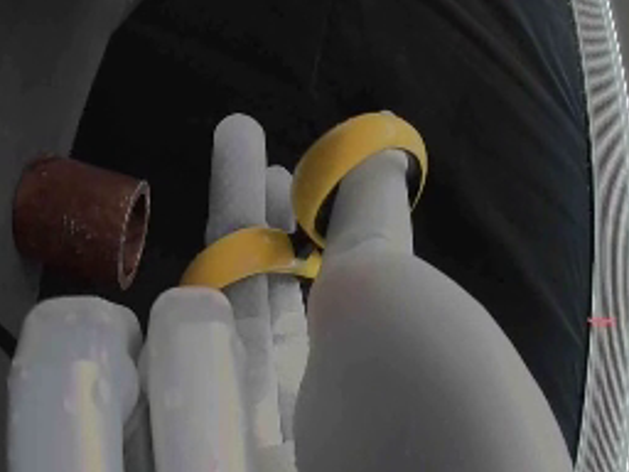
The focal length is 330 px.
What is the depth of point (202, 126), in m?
0.611
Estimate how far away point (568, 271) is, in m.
1.154
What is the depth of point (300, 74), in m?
0.702
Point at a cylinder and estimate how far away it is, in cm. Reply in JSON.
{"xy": [87, 222], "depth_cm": 22.6}
